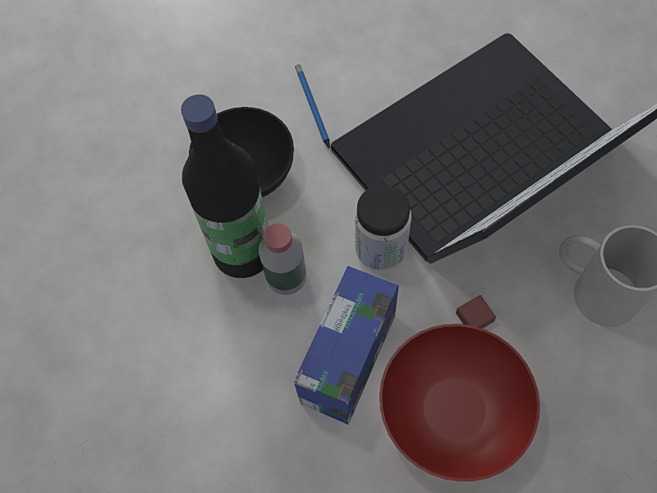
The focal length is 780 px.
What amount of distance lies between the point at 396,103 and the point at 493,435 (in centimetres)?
44.7

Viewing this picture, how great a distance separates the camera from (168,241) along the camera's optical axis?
38.35 inches

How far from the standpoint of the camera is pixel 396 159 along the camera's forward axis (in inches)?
39.34

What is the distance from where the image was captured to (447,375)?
885mm

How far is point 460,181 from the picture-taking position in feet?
3.218

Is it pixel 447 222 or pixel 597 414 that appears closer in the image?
pixel 597 414

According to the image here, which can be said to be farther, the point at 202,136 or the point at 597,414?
the point at 597,414

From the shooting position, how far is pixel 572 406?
34.22 inches

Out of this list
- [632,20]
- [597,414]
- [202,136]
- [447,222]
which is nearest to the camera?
[202,136]

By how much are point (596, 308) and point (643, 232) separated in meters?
0.101

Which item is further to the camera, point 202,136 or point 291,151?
point 291,151

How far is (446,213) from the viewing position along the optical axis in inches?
37.91

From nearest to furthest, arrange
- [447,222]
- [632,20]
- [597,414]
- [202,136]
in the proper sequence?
[202,136] → [597,414] → [447,222] → [632,20]

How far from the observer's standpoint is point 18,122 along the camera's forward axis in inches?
41.69

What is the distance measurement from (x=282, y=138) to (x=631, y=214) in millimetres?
449

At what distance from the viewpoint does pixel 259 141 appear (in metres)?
1.019

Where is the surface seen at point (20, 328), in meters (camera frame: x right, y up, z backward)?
(-0.369, -0.098, -0.932)

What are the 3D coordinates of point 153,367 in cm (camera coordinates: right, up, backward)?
(-20.4, -14.1, -90.5)

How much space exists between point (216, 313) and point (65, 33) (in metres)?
0.498

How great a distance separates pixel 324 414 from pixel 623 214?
44.6 cm

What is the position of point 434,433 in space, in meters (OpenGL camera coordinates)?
(0.116, -0.206, -0.858)

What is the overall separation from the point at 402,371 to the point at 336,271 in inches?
6.06

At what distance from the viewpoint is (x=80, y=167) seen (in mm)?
1025
